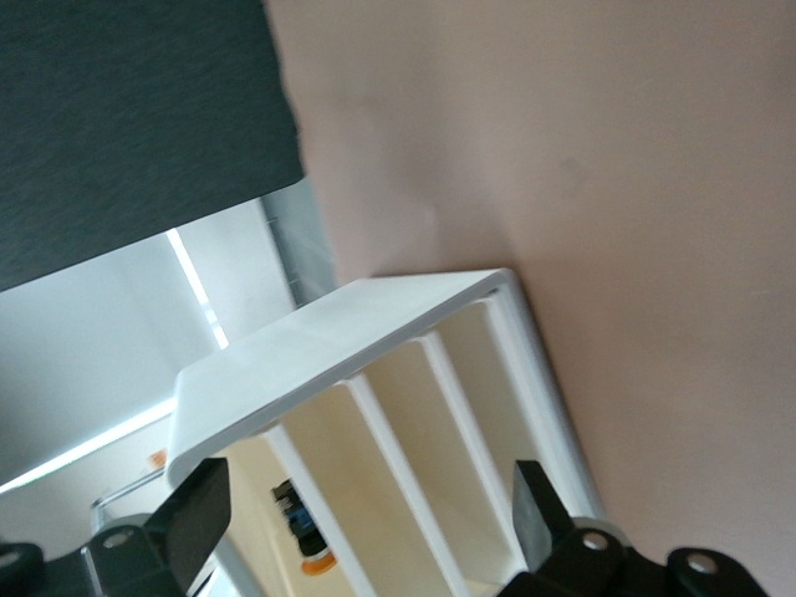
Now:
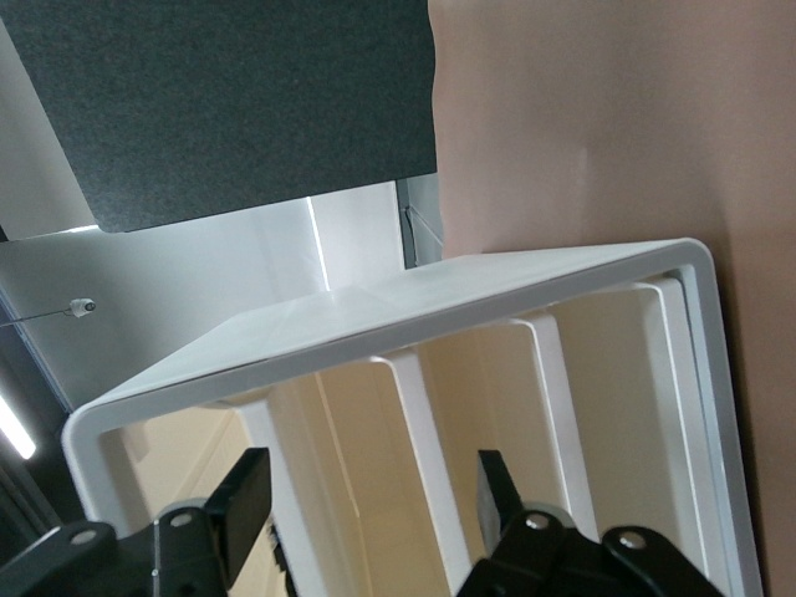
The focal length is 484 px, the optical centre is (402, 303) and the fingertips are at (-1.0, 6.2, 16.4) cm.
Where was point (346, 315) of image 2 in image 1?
[302, 356]
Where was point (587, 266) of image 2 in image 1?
[449, 297]
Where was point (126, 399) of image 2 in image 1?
[197, 447]
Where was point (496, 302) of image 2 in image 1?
[403, 332]
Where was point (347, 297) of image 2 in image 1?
[285, 339]
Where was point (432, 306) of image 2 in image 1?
[365, 343]
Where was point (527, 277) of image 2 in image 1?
[416, 310]
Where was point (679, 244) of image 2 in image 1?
[497, 272]
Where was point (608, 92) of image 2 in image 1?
[437, 169]
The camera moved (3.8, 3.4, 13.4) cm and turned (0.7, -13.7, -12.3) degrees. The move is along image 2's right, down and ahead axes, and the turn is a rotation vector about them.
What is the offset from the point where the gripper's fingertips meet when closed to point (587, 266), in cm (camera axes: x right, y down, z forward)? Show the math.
Match in image 1: (449, 297)
Lens distortion: small
With the camera's turn undone = (449, 297) rotated by (-0.7, 13.7, 12.3) degrees = (570, 326)
Shift in y = 326 - 266 = 60 px
Pixels from centre = 326 - 303 = 23 px
Depth = (focal length * move down - pixels from centre * move ahead) / shift = (484 * 3.4 - 23 * 13.4) / 60 = (1645.6 - 308.2) / 60 = 1337.4 / 60 = 22.3 cm
Right of the camera = (x - centre x) * depth / focal length = (587 - 402) * 22.3 / 484 = 8.5 cm
Down from the camera = (y - centre y) * depth / focal length = (266 - 303) * 22.3 / 484 = -1.7 cm
Offset = (right, down, depth) - fingertips = (8.5, -1.7, 22.3) - (-1.0, 6.2, 16.4) = (9.5, -7.9, 5.9) cm
If I closed now, would that point be between the fingertips? no
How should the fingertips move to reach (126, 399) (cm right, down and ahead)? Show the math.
Match in image 1: (197, 447)
Lens distortion: small
With the camera's turn undone = (197, 447) rotated by (-0.7, 13.7, 12.3) degrees = (298, 411)
Shift in x = 298 - 126 = 172 px
Pixels from centre = 298 - 402 = -104 px
Depth = (focal length * move right - pixels from centre * move ahead) / shift = (484 * 3.8 - (-104) * 13.4) / 172 = (1839.2 - (-1393.6)) / 172 = 3232.8 / 172 = 18.8 cm
Right of the camera = (x - centre x) * depth / focal length = (126 - 402) * 18.8 / 484 = -10.7 cm
Down from the camera = (y - centre y) * depth / focal length = (399 - 303) * 18.8 / 484 = 3.7 cm
Offset = (right, down, depth) - fingertips = (-10.7, 3.7, 18.8) - (-1.0, 6.2, 16.4) = (-9.7, -2.5, 2.4) cm
If I closed now, would that point be between the fingertips? no
